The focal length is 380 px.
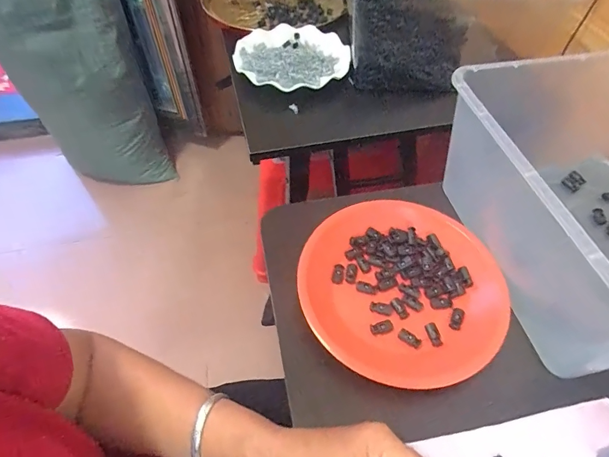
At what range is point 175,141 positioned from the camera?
4.950ft

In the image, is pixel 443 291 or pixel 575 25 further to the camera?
pixel 575 25

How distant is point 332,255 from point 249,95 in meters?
0.329

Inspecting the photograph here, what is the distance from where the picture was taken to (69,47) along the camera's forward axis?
1.130 metres

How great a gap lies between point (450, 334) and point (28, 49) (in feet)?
4.458

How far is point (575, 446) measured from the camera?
11.84 inches

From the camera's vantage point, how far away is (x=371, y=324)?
1.170 ft

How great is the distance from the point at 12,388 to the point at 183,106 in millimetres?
1480

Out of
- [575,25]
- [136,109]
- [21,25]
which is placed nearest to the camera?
[575,25]

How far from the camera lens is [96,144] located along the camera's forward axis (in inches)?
56.22

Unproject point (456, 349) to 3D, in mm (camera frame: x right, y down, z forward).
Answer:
(137, 109, 339)

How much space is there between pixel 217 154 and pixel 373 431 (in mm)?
1485

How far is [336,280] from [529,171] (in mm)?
195

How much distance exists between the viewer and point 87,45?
114.6 cm

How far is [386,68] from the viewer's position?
571 millimetres

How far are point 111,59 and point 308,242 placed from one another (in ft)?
3.823

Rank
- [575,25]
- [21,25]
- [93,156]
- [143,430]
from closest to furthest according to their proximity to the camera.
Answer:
[143,430] → [575,25] → [21,25] → [93,156]

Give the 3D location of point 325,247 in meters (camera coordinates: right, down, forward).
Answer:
(0.022, 0.020, 0.395)

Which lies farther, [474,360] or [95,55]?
[95,55]

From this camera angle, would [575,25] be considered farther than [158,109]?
No

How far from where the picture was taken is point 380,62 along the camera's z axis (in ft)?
1.846

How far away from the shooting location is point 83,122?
1379 mm

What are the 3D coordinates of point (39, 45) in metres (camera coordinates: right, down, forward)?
(-0.765, -0.528, 1.091)
